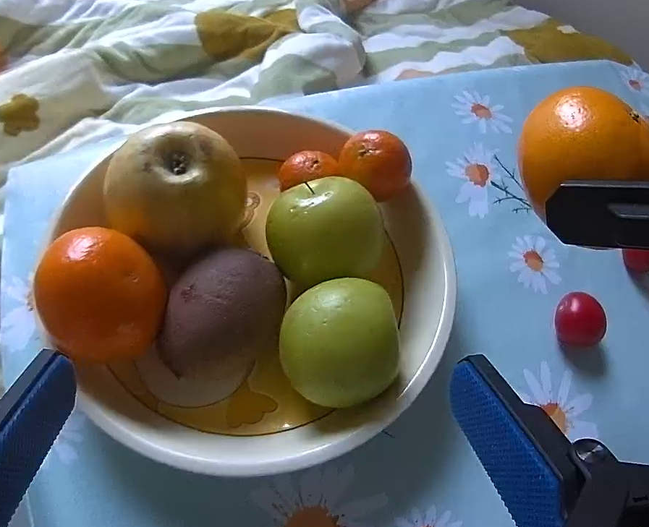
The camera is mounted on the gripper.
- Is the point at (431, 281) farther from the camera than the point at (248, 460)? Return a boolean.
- True
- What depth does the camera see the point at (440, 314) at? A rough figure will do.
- 19 centimeters.
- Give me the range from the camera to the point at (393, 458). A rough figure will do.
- 19 centimeters.
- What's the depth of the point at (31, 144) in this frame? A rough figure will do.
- 49 centimeters.
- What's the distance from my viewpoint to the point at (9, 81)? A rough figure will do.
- 49 centimeters.
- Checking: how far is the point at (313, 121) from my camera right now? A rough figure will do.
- 25 centimeters.
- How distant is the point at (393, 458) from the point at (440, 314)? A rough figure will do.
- 7 centimeters.
